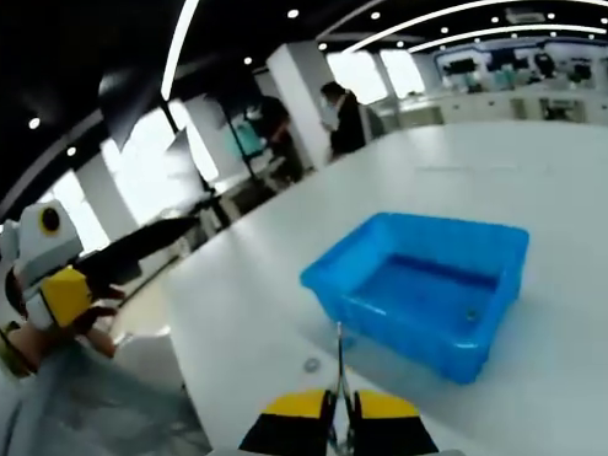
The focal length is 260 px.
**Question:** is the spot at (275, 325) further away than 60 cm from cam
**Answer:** no

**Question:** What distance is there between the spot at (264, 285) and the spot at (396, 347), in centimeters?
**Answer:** 22.8 cm

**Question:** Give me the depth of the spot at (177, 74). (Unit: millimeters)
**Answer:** 2919 mm

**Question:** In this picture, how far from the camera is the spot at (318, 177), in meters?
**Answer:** 0.857 m

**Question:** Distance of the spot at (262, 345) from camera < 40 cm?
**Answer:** yes

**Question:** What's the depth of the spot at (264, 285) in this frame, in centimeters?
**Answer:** 36.2 cm

